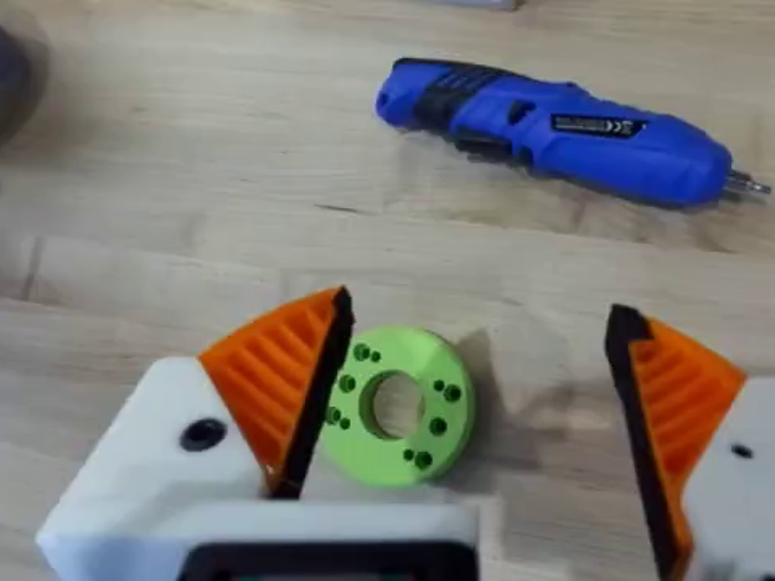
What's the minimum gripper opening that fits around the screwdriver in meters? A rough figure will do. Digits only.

0.05

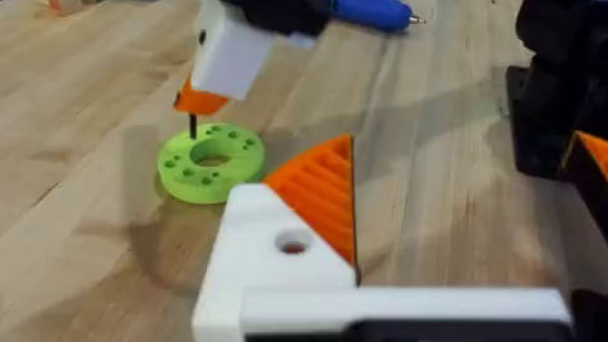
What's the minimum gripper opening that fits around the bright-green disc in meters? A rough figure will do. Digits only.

0.08

